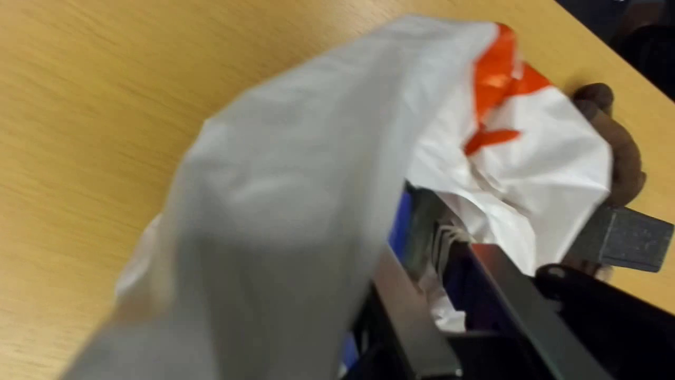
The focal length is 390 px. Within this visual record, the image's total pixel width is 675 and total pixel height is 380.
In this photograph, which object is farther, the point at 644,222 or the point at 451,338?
the point at 644,222

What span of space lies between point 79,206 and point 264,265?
20.4 cm

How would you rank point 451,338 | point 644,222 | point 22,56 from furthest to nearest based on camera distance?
1. point 644,222
2. point 22,56
3. point 451,338

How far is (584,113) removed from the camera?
355 millimetres

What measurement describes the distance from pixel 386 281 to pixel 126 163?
231 mm

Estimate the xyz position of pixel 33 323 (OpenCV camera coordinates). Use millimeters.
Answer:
(-214, 93, 272)

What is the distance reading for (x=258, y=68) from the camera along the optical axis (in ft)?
0.904

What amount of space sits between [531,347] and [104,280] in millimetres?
288

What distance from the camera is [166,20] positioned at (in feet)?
0.824

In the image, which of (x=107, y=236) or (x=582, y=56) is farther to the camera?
(x=582, y=56)

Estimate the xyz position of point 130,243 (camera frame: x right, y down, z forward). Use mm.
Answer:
(-150, 37, 279)

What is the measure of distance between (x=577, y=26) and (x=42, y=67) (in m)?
0.421

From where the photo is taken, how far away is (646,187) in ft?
1.435

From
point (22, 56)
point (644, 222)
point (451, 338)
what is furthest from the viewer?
point (644, 222)

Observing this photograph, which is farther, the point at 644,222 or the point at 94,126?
the point at 644,222

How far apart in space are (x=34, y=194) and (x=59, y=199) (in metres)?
0.014

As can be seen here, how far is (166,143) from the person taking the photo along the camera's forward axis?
0.270 metres

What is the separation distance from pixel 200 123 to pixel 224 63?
0.147 ft

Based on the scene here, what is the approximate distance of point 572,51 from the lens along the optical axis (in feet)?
1.176

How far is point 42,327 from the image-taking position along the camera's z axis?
27.4 cm

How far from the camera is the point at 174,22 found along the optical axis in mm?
253

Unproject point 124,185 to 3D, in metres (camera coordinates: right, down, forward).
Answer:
(-0.148, -0.004, 0.268)

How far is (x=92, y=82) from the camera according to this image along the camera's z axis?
24.7 cm
